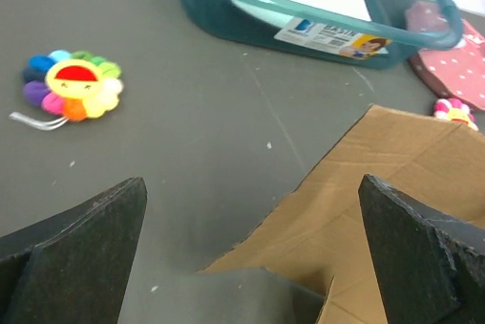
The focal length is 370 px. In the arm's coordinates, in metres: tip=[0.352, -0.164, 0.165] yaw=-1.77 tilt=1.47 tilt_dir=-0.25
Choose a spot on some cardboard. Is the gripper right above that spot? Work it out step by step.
Cardboard: pixel (444, 163)
Spot straight below the gripper: (166, 271)
Offset right in the picture ~ 0.101 m
Offset up in the picture ~ 0.027 m
Picture right, in the arm's axes = (cos(yaw), sin(yaw)) = (cos(-1.77), sin(-1.77)) = (-0.198, -0.980)
Picture up, in the arm's axes = (-sin(yaw), cos(yaw)) = (0.980, -0.198)
Move = offset right * picture right + offset up * picture up = 0.101 * (-0.198, -0.980) + 0.027 * (0.980, -0.198) = (0.006, -0.104) m
Goal = tip + move = (0.352, -0.164) + (0.006, -0.104) = (0.358, -0.268) m
Length of the move = sqrt(0.006**2 + (-0.104)**2) = 0.104 m
Lined up (within 0.02 m)? 0.104 >= 0.02, so no
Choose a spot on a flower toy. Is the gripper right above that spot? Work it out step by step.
Flower toy: pixel (76, 87)
Spot straight below the gripper: (166, 271)
Offset right in the picture ~ -0.089 m
Offset up in the picture ~ 0.118 m
Picture right, in the arm's axes = (cos(yaw), sin(yaw)) = (cos(-1.77), sin(-1.77)) = (-0.198, -0.980)
Picture up, in the arm's axes = (-sin(yaw), cos(yaw)) = (0.980, -0.198)
Move = offset right * picture right + offset up * picture up = -0.089 * (-0.198, -0.980) + 0.118 * (0.980, -0.198) = (0.133, 0.064) m
Goal = tip + move = (0.352, -0.164) + (0.133, 0.064) = (0.485, -0.100) m
Length of the move = sqrt(0.133**2 + 0.064**2) = 0.148 m
Lined up (within 0.02 m)? 0.148 >= 0.02, so no
